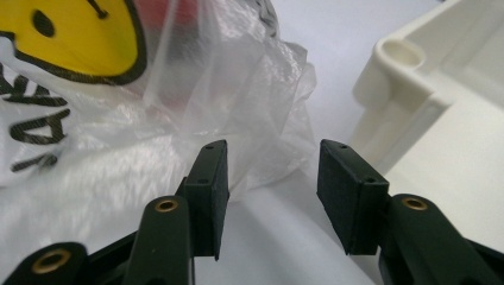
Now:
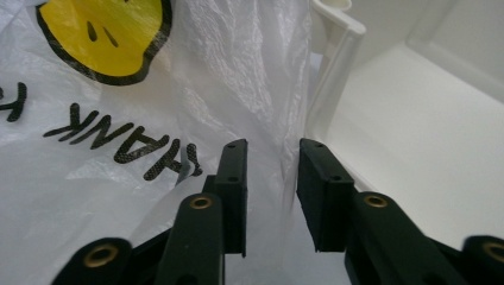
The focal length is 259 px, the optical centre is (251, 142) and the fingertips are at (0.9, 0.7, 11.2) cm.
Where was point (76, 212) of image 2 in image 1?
out of view
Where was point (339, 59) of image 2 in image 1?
[414, 128]
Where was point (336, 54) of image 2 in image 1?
[412, 122]
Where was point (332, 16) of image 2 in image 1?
[402, 76]
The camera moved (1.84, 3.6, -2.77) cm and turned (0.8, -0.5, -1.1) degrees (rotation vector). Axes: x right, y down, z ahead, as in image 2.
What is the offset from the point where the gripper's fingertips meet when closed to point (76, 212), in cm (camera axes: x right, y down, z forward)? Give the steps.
Match in image 1: out of view, so can't triangulate
Depth by eye ≈ 12.0 cm
Right of the camera = (x - centre x) * depth / focal length = (76 - 251) * 12.0 / 259 = -8.1 cm
Down from the camera = (y - centre y) * depth / focal length = (212 - 142) * 12.0 / 259 = 3.2 cm
Offset = (right, down, depth) - fingertips = (-8.1, 3.2, 12.0) - (0.9, 0.7, 11.2) = (-9.0, 2.5, 0.8) cm
Would the fingertips close on that exact spot? no
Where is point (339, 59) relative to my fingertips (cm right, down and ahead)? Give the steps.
Match in image 1: (414, 128)
Lens distortion: small
Corrected for the turn = (414, 128) rotated by (-0.8, 0.5, 1.1) degrees = (417, 135)
Disparity in x = 417 - 339 = 78 px
Pixels from centre = 417 - 251 = 166 px
Depth = (focal length * move right - pixels from centre * move ahead) / disparity = (259 * 1.84 - 166 * (-2.77)) / 78 = (476.56 - (-459.82)) / 78 = 936.38 / 78 = 12.0 cm
Right of the camera = (x - centre x) * depth / focal length = (339 - 251) * 12.0 / 259 = 4.1 cm
Down from the camera = (y - centre y) * depth / focal length = (59 - 142) * 12.0 / 259 = -3.8 cm
Offset = (right, down, depth) - fingertips = (4.1, -3.8, 12.0) - (0.9, 0.7, 11.2) = (3.2, -4.5, 0.8) cm
Would the fingertips close on that exact spot? no
